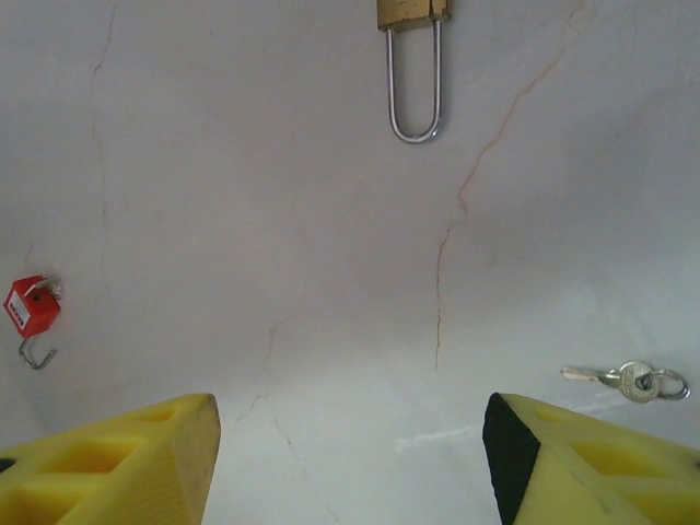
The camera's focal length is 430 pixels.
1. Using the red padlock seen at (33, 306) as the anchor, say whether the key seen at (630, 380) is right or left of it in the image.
right
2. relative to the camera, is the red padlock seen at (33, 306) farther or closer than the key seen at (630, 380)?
farther
